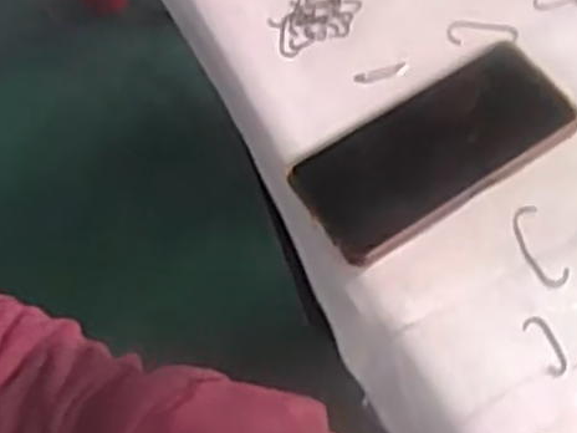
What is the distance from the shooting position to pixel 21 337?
1.194 ft

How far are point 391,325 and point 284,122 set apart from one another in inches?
5.71

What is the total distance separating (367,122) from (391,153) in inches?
1.28

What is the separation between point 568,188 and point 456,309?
0.101 metres

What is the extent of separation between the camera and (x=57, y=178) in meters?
1.652

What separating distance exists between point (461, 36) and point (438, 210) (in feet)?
0.441

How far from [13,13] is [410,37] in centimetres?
128.2

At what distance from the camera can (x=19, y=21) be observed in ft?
5.626

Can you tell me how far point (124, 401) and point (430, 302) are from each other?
0.720 ft

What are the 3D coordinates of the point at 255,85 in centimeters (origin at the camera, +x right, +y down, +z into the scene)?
(-2.0, -8.3, 58.8)

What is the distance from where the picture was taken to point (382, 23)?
60.4 cm

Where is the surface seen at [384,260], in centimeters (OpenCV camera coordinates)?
(5.4, 2.5, 52.0)

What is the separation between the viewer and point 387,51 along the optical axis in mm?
589

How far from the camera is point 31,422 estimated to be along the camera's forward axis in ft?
1.111

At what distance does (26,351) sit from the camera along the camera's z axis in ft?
1.175

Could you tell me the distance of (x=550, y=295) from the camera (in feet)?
1.624

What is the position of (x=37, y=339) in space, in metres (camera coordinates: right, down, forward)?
(-0.090, 0.044, 0.364)

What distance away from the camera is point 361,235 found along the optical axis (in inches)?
20.36
